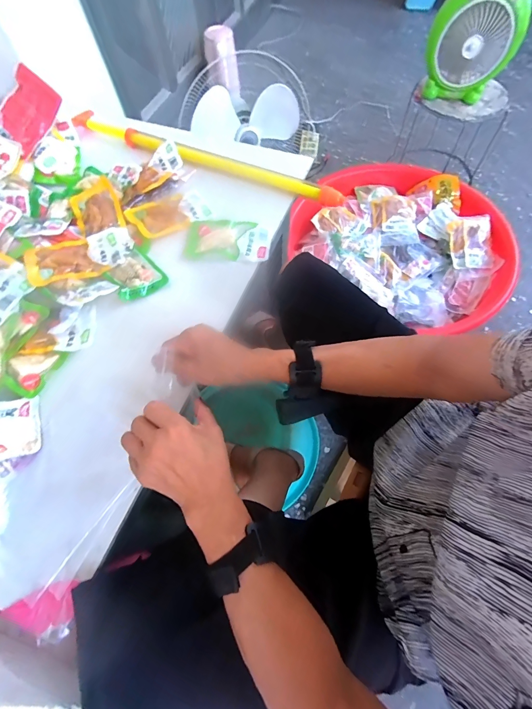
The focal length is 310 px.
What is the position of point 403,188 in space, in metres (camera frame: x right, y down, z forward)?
(0.446, -0.539, 1.015)

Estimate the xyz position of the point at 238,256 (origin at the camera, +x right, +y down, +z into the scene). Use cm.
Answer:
(-4.4, -16.0, 51.0)

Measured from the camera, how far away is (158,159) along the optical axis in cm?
55.2

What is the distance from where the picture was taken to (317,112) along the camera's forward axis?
144.5 cm

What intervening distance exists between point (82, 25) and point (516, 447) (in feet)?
4.70

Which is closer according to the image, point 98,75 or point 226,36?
point 98,75

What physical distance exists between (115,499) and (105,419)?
0.10 metres

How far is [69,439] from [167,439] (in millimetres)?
185

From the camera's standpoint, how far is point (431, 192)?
3.069 feet

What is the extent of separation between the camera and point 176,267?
503 millimetres

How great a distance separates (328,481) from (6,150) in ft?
3.09

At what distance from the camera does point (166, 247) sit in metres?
0.51

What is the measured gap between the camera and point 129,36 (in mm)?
1073

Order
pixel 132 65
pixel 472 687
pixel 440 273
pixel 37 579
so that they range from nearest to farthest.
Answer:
pixel 472 687, pixel 37 579, pixel 440 273, pixel 132 65

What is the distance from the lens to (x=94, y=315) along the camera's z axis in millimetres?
466

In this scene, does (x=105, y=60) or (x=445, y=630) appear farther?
(x=105, y=60)

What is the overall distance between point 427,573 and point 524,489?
17.3cm

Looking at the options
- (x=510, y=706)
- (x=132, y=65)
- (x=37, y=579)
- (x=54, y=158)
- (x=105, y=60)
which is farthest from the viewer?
(x=132, y=65)

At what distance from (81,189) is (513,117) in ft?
5.60

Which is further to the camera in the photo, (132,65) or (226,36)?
(226,36)

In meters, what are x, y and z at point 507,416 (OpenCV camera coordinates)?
(0.202, 0.052, 0.262)

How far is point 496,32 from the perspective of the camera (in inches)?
31.89

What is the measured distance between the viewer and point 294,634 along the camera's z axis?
0.27 metres
